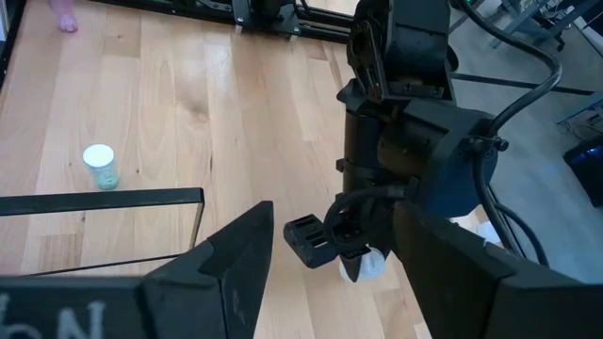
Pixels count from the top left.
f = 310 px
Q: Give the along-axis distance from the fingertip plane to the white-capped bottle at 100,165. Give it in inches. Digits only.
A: 7.3
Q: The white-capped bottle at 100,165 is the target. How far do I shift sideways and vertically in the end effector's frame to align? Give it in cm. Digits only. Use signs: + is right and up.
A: -20.9, -4.7
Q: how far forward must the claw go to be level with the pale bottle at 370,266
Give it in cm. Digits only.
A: 18.9
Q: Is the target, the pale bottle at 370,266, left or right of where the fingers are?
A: right
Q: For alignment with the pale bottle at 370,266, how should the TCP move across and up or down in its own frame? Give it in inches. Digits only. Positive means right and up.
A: 2.7, -6.7
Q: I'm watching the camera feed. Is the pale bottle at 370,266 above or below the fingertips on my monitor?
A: below
